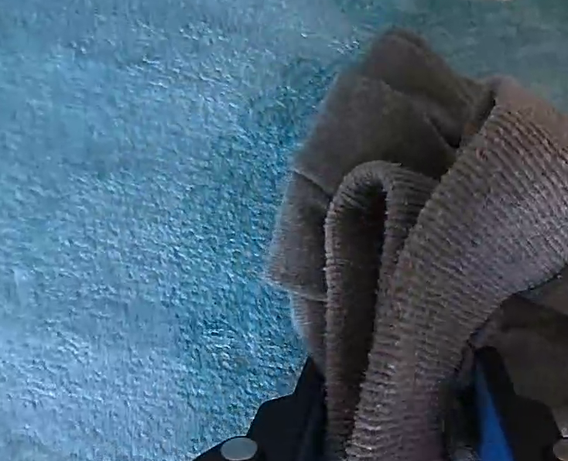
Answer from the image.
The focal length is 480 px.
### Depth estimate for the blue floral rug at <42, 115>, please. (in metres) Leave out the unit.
0.123

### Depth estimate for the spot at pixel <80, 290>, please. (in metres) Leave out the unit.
0.134

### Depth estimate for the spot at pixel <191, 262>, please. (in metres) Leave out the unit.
0.148

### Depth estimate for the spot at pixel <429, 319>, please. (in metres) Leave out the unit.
0.097

